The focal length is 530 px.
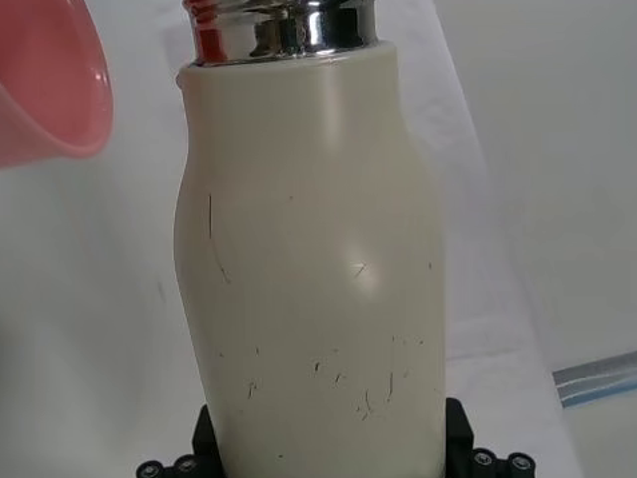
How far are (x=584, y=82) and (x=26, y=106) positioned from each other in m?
0.745

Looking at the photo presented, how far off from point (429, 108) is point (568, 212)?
0.966 feet

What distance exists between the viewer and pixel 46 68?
0.144 meters

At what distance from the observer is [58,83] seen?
0.469 feet

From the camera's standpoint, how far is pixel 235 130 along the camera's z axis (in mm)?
114

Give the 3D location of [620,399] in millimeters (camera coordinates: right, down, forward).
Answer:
(431, 230, 748)

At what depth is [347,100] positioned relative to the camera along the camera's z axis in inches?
4.41

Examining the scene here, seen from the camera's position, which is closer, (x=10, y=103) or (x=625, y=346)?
(x=10, y=103)

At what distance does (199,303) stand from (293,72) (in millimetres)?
61

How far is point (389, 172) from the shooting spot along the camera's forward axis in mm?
120

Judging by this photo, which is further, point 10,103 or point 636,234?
point 636,234

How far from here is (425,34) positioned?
60.4 cm

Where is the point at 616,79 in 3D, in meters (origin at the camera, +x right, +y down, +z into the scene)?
(0.403, -0.216, 0.715)

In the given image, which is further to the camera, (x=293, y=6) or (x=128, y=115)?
(x=128, y=115)

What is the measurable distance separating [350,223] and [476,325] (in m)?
0.480

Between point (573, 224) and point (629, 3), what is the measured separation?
300mm

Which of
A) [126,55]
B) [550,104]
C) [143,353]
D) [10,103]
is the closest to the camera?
[10,103]

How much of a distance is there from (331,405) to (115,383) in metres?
0.184

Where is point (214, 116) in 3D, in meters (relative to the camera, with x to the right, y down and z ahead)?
(-0.023, -0.027, 0.116)

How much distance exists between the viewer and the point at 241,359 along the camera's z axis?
13.1 cm

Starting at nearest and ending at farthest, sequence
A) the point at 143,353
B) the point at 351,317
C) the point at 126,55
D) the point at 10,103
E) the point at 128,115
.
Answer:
the point at 10,103, the point at 351,317, the point at 143,353, the point at 128,115, the point at 126,55

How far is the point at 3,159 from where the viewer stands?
4.52 inches

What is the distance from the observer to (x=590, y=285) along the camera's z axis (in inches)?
29.59
